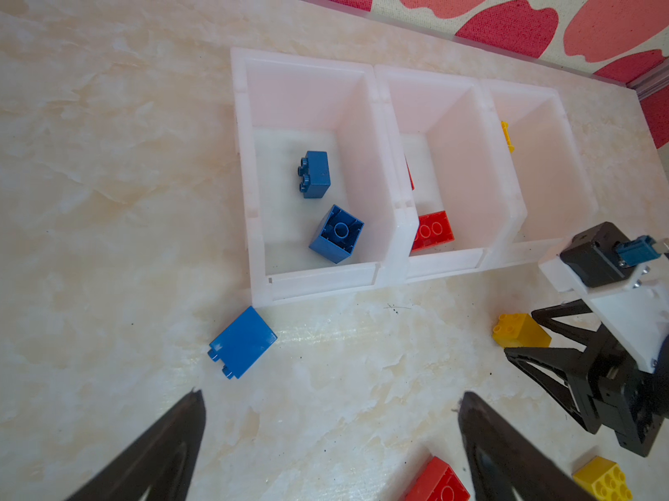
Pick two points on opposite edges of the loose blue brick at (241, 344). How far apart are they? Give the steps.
Physical size ~ 3.1 cm
Edge pixels: (226, 328), (256, 360)
Size in pixels = sqrt((256 - 226)**2 + (360 - 328)**2) = 44 px
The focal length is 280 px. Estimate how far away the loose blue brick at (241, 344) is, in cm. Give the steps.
Depth = focal length * physical size / size in pixels = 280 * 3.1 / 44 = 19.7 cm
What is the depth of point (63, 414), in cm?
19.3
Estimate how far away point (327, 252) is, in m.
0.256
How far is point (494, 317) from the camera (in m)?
0.323
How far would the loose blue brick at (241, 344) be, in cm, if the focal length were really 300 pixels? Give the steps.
Depth = focal length * physical size / size in pixels = 300 * 3.1 / 44 = 21.1 cm
